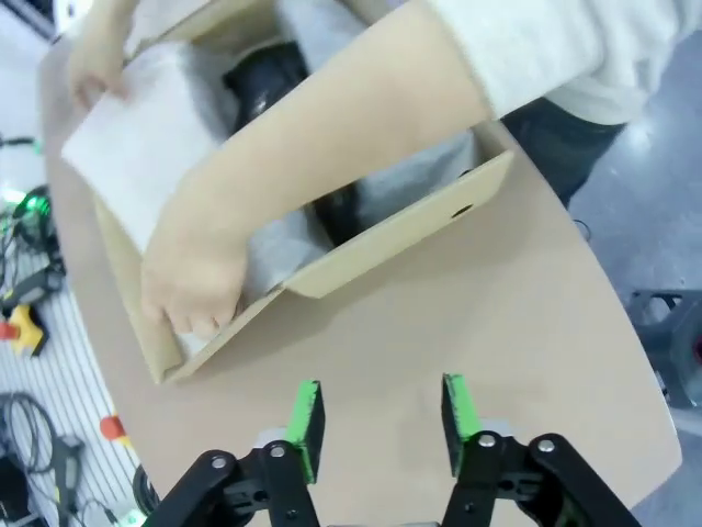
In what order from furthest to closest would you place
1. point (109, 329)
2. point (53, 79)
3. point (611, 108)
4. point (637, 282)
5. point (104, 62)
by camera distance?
point (637, 282)
point (53, 79)
point (109, 329)
point (611, 108)
point (104, 62)

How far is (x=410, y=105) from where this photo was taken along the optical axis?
21.3cm

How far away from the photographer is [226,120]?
0.385 metres

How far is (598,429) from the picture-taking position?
344 millimetres

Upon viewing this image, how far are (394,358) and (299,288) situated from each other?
0.131 m

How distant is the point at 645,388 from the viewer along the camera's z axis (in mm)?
341

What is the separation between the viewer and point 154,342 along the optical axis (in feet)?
1.359

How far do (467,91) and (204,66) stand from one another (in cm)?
31.7

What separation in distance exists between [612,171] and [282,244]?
4.602 feet

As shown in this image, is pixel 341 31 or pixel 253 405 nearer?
pixel 341 31

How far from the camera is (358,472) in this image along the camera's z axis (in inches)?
15.03

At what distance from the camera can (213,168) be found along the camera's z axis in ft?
0.793

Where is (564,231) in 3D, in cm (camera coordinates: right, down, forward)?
(23.1, -4.5, 38.3)

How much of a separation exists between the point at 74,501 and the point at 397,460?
664mm

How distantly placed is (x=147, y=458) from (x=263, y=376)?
209mm

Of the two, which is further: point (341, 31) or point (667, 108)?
point (667, 108)

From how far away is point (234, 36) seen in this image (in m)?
0.414

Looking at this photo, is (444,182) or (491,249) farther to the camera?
(491,249)

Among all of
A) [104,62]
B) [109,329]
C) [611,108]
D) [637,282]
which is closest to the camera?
[104,62]

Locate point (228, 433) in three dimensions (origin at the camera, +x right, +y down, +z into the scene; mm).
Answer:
(-138, 182, 412)

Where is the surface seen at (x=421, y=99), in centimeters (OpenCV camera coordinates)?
(4.1, -9.9, 21.0)

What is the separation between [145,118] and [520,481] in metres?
0.469

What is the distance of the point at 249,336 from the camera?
1.388 feet
